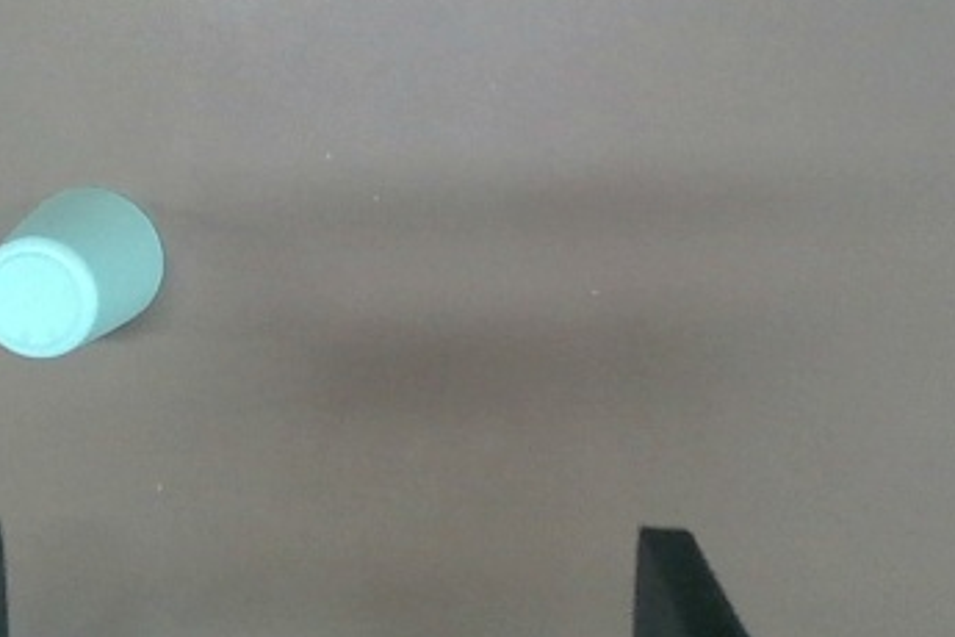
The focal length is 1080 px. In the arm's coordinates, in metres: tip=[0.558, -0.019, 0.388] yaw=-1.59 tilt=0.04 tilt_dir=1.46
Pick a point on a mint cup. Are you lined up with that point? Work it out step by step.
Mint cup: at (73, 275)
Spot straight below the gripper: (402, 192)
Gap right in the picture ≈ -0.146 m
Gap up in the picture ≈ -0.024 m
Picture right, in the arm's axes = (cos(yaw), sin(yaw)) = (cos(-1.59), sin(-1.59)) = (-0.019, -1.000)
Picture up, in the arm's axes = (-sin(yaw), cos(yaw)) = (1.000, -0.019)
Move = gap right * picture right + gap up * picture up = -0.146 * (-0.019, -1.000) + (-0.024) * (1.000, -0.019) = (-0.021, 0.146) m
Target = tip + move = (0.558, -0.019) + (-0.021, 0.146) = (0.537, 0.127) m
Length of the move = sqrt((-0.021)^2 + 0.146^2) = 0.148 m
Lined up (within 0.02 m)? 0.148 >= 0.02, so no
